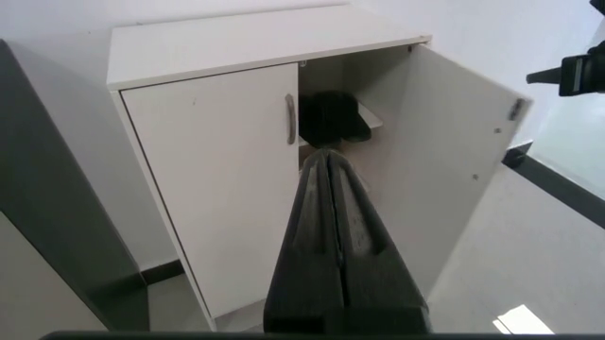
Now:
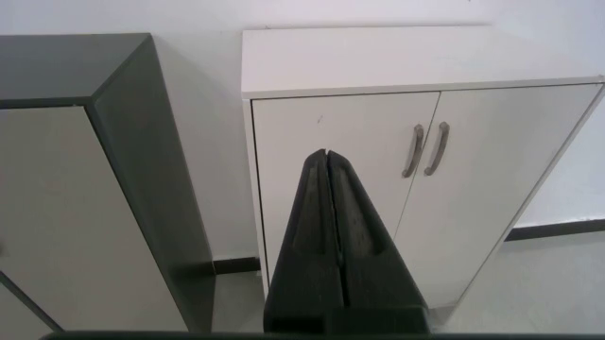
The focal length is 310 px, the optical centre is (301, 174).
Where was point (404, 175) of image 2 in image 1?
[288, 142]
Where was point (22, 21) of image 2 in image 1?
out of view
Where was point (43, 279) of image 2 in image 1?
out of view
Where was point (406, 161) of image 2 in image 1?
[286, 129]
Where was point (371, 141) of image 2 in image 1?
[248, 115]
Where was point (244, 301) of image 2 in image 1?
[181, 305]
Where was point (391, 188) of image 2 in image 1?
[280, 157]
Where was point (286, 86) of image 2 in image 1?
[153, 74]
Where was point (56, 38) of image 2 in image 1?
out of view
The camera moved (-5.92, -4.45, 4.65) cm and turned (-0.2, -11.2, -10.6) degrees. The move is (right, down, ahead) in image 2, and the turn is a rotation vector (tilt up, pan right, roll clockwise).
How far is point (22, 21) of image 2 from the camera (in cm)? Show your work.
In image 1: out of view, so can't triangulate
Depth ≈ 45.0 cm
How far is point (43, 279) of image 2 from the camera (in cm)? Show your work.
In image 1: out of view, so can't triangulate
Depth ≈ 45.4 cm
